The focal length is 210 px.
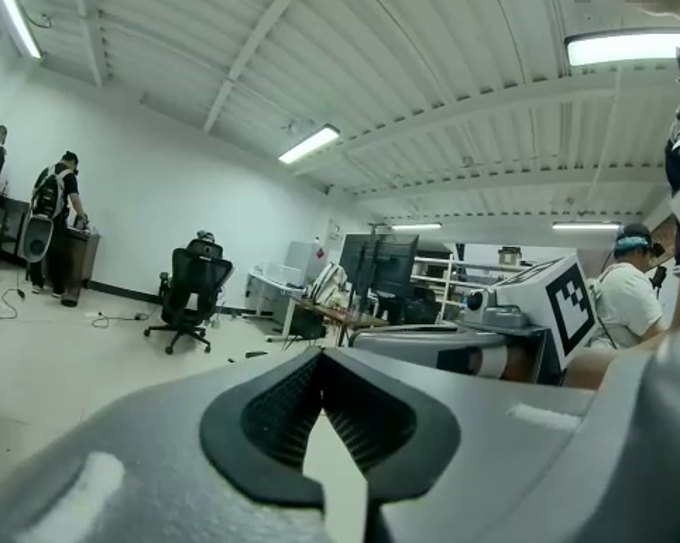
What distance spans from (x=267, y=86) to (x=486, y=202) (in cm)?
397.2

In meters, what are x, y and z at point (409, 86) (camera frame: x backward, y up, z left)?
(-1.508, 1.674, -0.699)

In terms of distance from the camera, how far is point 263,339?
2.64 m

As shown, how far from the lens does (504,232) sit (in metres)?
3.86

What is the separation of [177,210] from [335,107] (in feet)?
8.22

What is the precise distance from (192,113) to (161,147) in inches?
27.67

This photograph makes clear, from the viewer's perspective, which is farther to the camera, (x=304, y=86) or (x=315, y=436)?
(x=304, y=86)

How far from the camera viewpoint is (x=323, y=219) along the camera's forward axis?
417.7 cm

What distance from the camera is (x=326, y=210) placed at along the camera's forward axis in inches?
165.61

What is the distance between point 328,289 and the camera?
2.07 m

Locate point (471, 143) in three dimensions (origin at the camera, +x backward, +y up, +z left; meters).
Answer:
(-2.062, 1.458, -1.606)

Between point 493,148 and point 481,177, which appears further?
point 481,177

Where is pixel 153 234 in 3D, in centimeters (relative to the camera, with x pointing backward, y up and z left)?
(-221.2, 43.7, 252.0)

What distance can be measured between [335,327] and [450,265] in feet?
8.75

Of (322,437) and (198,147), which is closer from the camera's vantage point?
(322,437)

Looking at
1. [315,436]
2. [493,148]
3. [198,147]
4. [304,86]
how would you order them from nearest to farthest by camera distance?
1. [315,436]
2. [304,86]
3. [493,148]
4. [198,147]

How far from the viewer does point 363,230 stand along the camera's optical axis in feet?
16.23

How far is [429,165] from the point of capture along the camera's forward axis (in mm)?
2791

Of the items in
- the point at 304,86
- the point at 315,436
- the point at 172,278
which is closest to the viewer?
the point at 315,436

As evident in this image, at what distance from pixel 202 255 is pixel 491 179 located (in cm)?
366.8

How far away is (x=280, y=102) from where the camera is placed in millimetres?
1944

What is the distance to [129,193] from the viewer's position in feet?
6.14

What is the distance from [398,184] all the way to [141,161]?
13.384 feet
